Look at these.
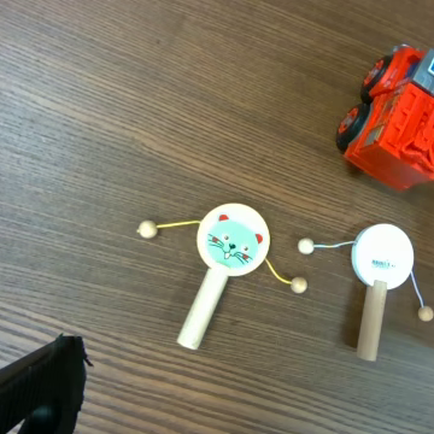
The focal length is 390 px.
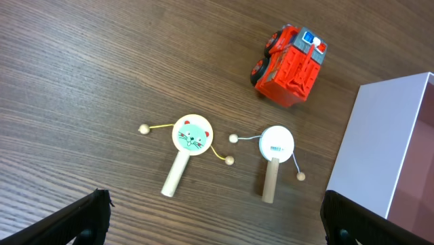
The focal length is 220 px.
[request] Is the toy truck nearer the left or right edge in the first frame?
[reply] right
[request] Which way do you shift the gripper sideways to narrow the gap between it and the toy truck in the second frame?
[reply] right
